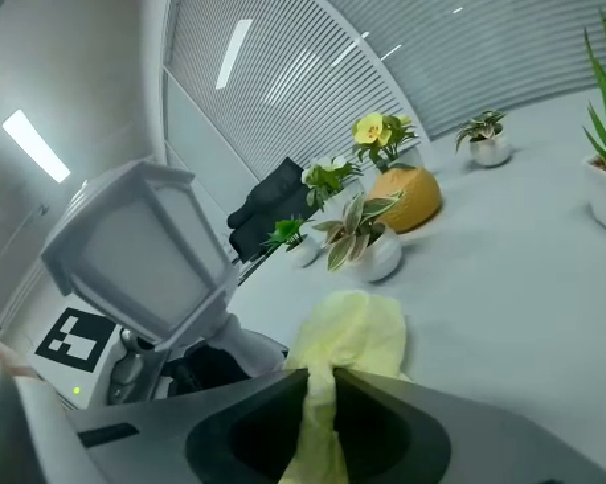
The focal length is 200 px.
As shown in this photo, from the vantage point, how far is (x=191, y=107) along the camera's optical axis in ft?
4.70

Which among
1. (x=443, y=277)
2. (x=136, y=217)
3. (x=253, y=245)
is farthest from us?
(x=253, y=245)

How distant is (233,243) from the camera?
67.53 inches

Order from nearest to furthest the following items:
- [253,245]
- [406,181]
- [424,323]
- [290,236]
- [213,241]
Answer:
[213,241], [424,323], [406,181], [290,236], [253,245]

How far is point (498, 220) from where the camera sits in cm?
14.5

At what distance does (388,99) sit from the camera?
617 millimetres

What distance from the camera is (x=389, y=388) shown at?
0.07 metres

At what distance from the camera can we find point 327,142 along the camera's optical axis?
2.988ft

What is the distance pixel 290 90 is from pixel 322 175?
0.75m

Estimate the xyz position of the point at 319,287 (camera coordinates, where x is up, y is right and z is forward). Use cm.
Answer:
(-6.3, 2.3, 27.0)

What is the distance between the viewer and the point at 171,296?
0.07 meters

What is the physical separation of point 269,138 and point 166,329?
1.27m

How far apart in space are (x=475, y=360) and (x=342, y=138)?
940mm

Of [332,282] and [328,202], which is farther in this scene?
[328,202]

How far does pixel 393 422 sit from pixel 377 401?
0.01 metres

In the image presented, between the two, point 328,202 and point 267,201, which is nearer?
point 328,202

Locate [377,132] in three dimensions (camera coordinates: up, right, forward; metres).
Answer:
(0.175, 0.114, 0.288)

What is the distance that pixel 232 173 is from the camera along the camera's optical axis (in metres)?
1.71

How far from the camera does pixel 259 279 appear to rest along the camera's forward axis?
522mm

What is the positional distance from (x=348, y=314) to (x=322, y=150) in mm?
990

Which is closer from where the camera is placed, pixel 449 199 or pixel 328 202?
pixel 449 199

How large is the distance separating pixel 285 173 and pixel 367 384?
1067mm

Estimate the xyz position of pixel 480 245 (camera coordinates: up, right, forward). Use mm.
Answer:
(2, 157, 139)
